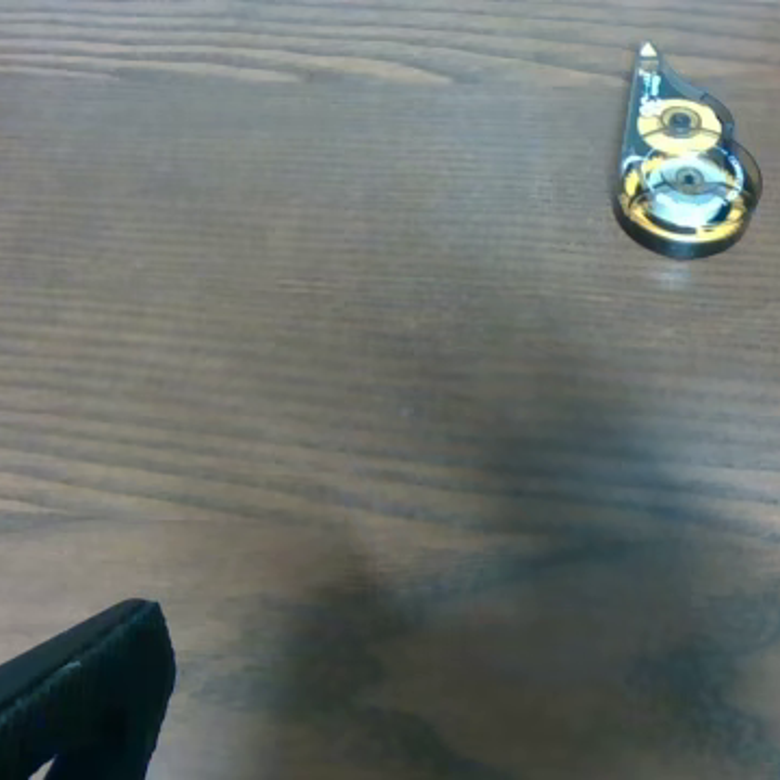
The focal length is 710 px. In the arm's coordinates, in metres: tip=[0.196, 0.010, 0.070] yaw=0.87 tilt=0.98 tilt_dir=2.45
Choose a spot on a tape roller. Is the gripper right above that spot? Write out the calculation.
Tape roller: pixel (687, 187)
Where the gripper would land: (491, 706)
Gap right in the image ≈ 0.063 m
Gap up in the image ≈ 0.153 m
Image right, in the arm's axes = (cos(yaw), sin(yaw)) = (cos(0.87), sin(0.87)) = (0.645, 0.764)
Image up, in the arm's axes = (-sin(yaw), cos(yaw)) = (-0.764, 0.645)
Move = gap right × image right + gap up × image up = 0.063 × (0.645, 0.764) + 0.153 × (-0.764, 0.645) = (-0.076, 0.147) m
New position = tip + move = (0.196, 0.010) + (-0.076, 0.147) = (0.120, 0.157) m
Length of the move = √((-0.076)² + 0.147²) = 0.165 m
Lined up (within 0.02 m)? 0.165 ≥ 0.02, so no
